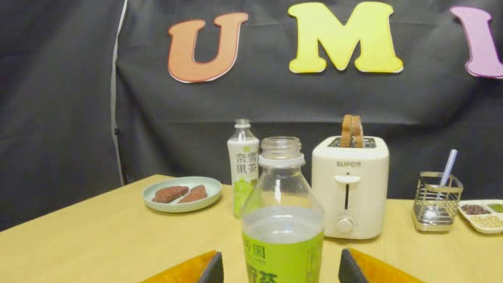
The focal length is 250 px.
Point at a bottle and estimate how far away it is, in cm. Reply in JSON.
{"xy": [282, 226], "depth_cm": 15.7}
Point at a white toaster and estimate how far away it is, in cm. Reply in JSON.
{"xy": [350, 169], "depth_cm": 37.9}
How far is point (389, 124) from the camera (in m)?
0.623
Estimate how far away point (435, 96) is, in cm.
56.4
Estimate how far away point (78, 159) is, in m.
0.711
